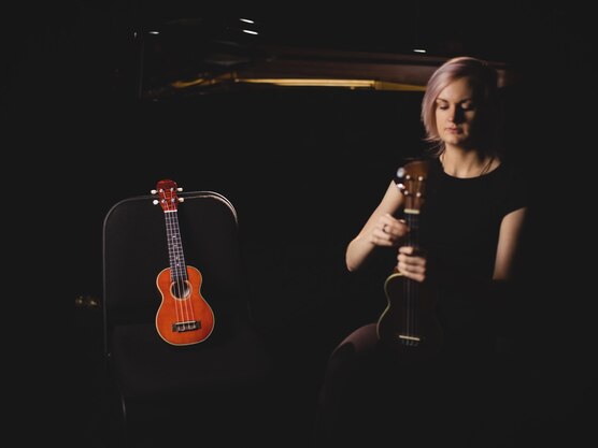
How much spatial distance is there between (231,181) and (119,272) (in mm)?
728

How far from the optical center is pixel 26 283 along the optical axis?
224 cm

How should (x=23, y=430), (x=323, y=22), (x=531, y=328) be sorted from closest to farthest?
(x=23, y=430)
(x=531, y=328)
(x=323, y=22)

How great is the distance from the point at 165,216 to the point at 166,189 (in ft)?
0.28

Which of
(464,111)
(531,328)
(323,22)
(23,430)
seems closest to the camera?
(464,111)

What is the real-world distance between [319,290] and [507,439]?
1152 millimetres

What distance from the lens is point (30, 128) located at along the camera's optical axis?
2097 millimetres

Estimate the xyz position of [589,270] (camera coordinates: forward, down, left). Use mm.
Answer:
(3157, 212, -1336)

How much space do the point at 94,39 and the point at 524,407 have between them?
1669 millimetres

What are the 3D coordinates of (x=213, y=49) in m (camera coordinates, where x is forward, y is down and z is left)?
(2.94, -0.74, 0.36)

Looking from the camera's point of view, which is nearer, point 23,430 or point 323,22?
point 23,430

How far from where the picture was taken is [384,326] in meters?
1.82

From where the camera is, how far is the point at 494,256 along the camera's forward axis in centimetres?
188

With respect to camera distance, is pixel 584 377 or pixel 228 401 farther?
pixel 584 377

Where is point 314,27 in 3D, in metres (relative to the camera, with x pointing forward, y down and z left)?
(3.28, -0.93, -0.07)

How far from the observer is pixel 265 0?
3493 mm

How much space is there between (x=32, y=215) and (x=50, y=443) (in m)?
0.76

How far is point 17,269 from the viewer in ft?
7.26

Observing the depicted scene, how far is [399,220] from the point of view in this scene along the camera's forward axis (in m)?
1.76

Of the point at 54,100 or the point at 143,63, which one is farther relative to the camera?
the point at 143,63

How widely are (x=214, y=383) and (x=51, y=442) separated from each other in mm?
771

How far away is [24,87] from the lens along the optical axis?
205 centimetres

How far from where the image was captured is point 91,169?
2383 mm
